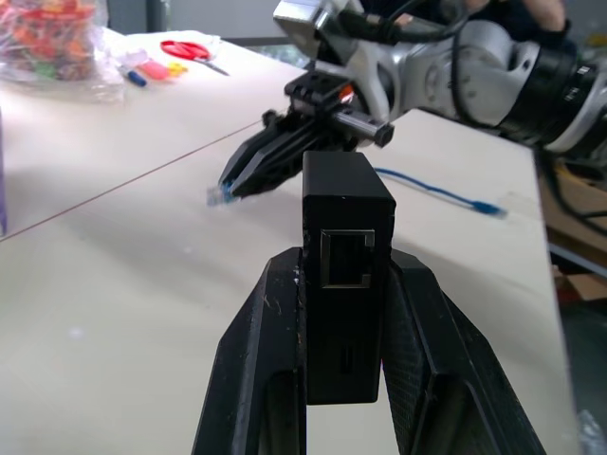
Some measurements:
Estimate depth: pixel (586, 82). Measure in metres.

0.224

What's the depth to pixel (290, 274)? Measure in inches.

3.2

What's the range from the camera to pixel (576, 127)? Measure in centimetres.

23.5

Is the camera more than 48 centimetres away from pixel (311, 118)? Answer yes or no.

No.

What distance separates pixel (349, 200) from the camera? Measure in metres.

0.080

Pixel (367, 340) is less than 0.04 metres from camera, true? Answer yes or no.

No.

